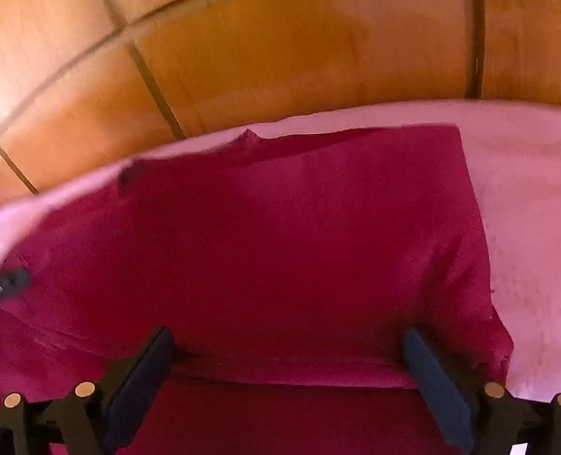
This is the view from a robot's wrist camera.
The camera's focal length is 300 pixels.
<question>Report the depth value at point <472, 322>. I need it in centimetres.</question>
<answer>It's about 10.2 cm away.</answer>
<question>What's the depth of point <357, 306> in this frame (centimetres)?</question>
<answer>12.2 cm or so.</answer>
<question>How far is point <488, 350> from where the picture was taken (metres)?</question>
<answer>Close to 0.091 m.</answer>
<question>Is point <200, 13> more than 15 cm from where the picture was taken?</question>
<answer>Yep.</answer>
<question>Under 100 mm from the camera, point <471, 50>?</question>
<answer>Nope.</answer>
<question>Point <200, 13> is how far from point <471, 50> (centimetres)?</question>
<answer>Estimated: 30.4 cm.</answer>
